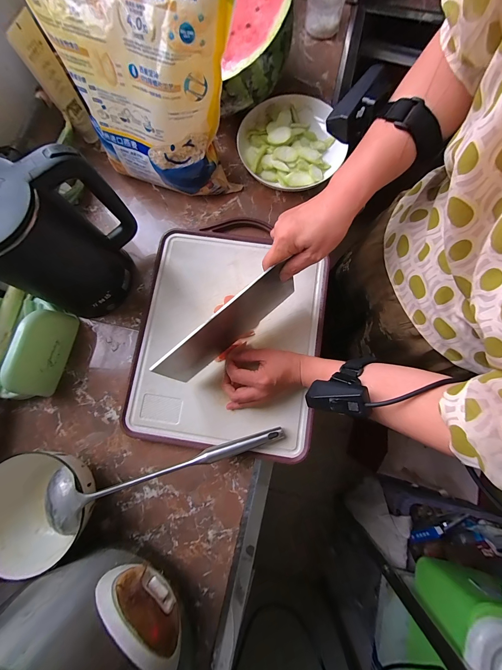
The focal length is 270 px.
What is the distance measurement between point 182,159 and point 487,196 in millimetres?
409

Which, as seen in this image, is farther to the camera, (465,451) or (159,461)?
(159,461)

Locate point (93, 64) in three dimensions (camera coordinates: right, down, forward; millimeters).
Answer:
(-204, -350, 349)

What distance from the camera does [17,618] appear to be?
0.269 m

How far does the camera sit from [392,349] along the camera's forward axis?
0.384 meters

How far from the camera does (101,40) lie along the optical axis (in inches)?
12.78

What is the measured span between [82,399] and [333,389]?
0.406 m

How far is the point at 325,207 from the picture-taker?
0.957ft

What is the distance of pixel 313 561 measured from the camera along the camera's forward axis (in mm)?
1168

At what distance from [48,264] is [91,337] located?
140 mm

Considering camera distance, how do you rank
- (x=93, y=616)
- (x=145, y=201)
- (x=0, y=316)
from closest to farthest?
(x=93, y=616) → (x=0, y=316) → (x=145, y=201)

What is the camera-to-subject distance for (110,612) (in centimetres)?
27.9

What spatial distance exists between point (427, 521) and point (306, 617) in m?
0.594

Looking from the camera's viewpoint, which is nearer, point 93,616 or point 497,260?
point 497,260

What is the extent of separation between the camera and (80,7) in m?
0.309

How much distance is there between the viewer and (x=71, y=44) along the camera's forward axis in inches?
13.33

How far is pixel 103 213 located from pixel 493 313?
602 millimetres

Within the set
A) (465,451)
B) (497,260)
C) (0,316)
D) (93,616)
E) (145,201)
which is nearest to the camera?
(497,260)

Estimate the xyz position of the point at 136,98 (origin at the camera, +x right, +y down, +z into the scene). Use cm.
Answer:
(-15.5, -31.8, 36.4)

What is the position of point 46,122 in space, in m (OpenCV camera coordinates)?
(-0.355, -0.369, 0.467)

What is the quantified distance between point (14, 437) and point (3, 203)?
36.9 centimetres

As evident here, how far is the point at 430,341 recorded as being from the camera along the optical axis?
32.3 centimetres
